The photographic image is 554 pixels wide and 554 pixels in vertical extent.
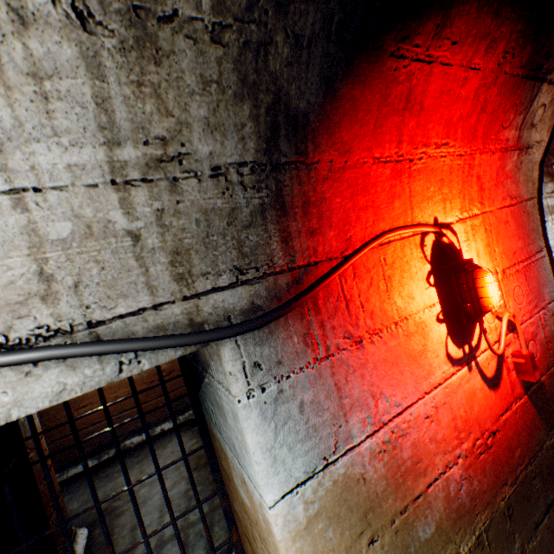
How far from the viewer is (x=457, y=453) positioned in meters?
1.22

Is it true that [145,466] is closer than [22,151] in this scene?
No

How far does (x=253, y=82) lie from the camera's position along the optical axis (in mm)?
717

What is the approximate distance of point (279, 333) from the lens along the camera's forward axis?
35.5 inches

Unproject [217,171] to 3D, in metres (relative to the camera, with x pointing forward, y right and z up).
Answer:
(0.76, -0.16, 0.29)

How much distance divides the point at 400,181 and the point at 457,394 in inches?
39.0

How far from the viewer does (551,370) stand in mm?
1679

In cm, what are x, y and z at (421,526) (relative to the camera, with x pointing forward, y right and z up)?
(108, 57, -98)

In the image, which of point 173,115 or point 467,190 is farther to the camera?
point 467,190

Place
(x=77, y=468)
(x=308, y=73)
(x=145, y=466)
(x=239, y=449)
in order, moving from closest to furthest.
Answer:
(x=308, y=73), (x=239, y=449), (x=145, y=466), (x=77, y=468)

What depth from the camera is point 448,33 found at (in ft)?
3.08

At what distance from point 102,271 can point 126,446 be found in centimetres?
554

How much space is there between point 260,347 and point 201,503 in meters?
1.43

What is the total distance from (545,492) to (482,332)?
1.07 meters

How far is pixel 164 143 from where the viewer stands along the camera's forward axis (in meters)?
0.68

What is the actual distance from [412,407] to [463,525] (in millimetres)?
594

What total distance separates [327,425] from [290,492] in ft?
0.74

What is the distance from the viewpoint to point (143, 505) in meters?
3.33

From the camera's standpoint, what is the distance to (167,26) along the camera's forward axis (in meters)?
0.58

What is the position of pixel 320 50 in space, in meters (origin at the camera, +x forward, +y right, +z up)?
(0.77, 0.12, 0.63)

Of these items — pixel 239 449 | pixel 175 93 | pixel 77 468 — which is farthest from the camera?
pixel 77 468

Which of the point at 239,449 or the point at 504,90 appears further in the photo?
the point at 504,90

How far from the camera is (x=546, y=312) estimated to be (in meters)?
1.73
